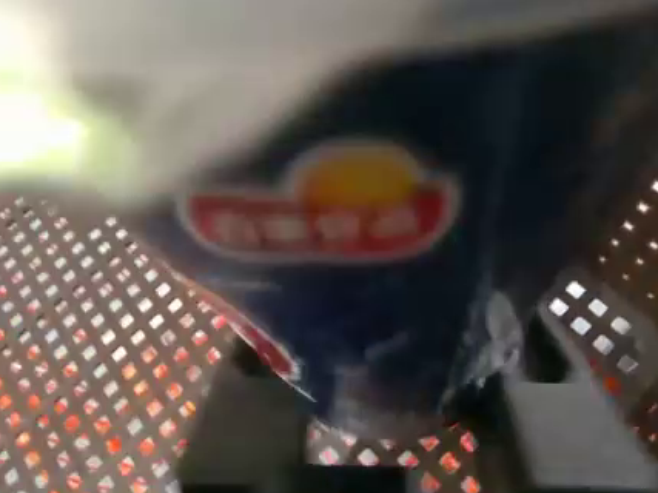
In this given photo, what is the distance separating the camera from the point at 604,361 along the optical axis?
202 mm

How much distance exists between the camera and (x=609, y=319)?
20.6 cm

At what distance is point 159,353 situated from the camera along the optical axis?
22.9cm

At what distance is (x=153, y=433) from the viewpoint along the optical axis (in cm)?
22.0

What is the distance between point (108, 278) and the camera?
249mm

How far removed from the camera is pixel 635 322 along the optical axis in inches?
7.98

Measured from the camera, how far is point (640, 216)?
0.185 m
